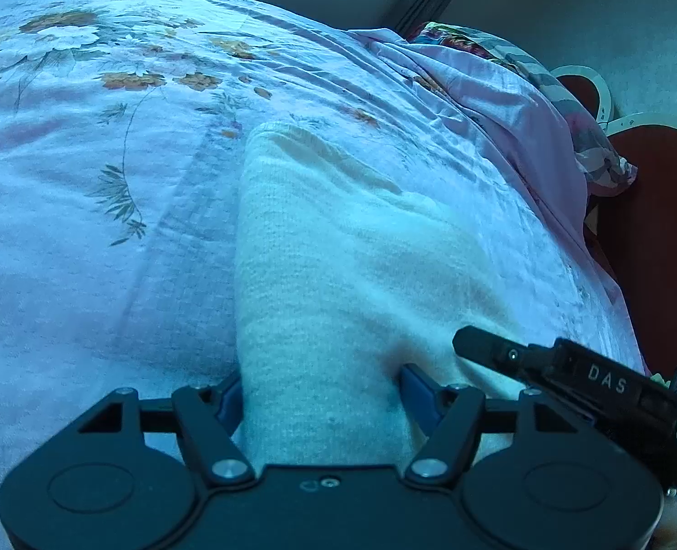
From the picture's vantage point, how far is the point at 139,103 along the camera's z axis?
20.1 cm

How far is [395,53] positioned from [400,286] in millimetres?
827

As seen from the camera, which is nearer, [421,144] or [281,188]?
[281,188]

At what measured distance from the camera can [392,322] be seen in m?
0.16

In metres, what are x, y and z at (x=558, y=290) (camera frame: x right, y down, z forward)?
(0.338, 0.020, 0.441)

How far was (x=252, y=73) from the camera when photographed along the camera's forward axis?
32.7 cm

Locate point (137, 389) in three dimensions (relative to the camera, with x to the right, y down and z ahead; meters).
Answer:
(-0.078, 0.044, 0.110)

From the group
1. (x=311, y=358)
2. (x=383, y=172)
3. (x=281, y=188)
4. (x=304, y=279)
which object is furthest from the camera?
(x=383, y=172)

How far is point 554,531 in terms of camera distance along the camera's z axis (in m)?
0.04

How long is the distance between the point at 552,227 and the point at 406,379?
2.321 ft

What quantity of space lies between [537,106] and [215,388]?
80.6cm

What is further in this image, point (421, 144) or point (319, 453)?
point (421, 144)

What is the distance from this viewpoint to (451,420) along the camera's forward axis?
2.98 inches

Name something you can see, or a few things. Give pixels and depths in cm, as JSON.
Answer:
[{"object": "cream garment", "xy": [339, 274], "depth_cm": 15.6}, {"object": "bed", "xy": [89, 255], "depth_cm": 12.8}]

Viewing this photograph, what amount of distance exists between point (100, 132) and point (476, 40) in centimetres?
104.4

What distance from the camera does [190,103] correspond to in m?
0.23

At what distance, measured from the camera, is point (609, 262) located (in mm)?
821

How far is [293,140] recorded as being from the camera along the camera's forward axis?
224 mm
